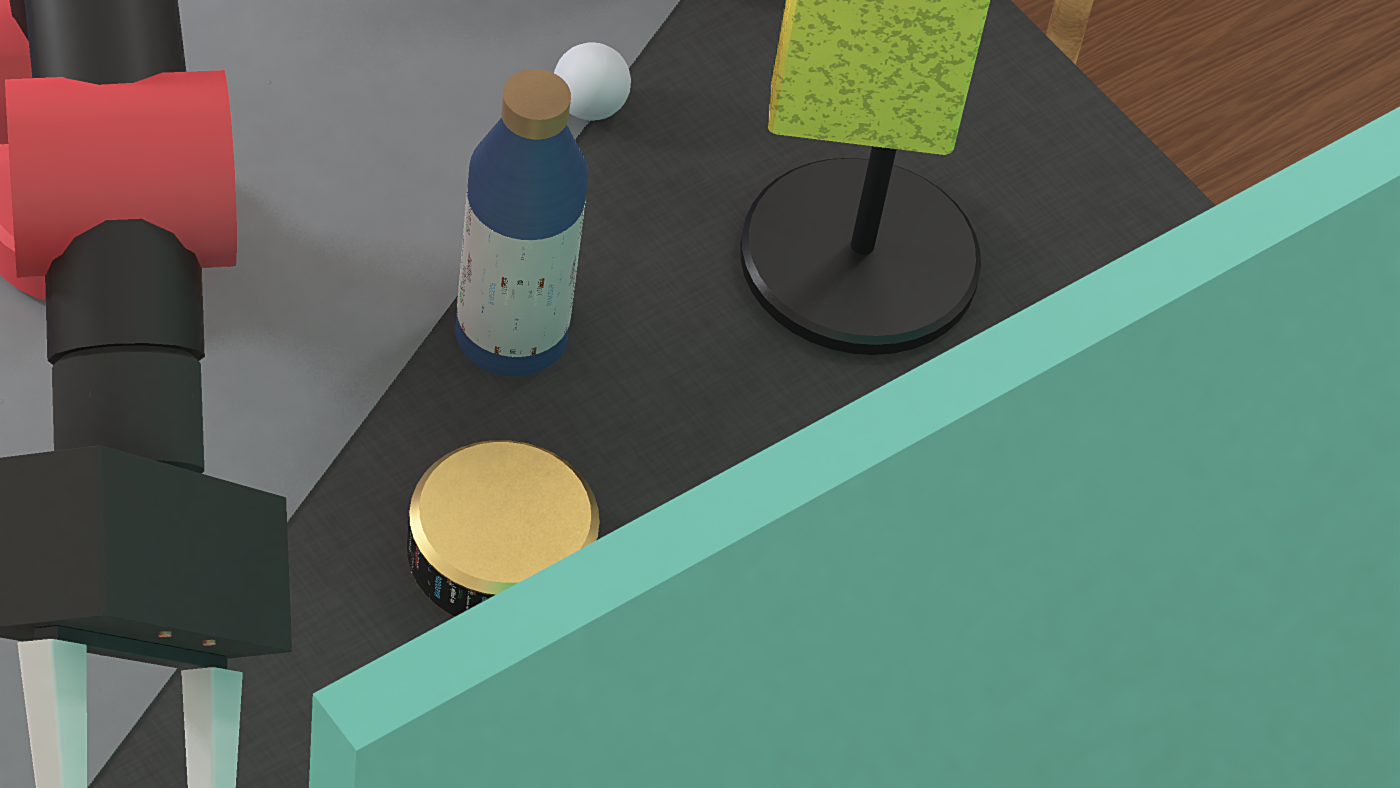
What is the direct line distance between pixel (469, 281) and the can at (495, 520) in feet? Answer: about 0.4ft
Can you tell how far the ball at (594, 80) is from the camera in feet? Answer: about 5.9ft
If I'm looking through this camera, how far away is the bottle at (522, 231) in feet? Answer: about 5.4ft
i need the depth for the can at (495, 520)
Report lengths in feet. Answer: about 5.3ft
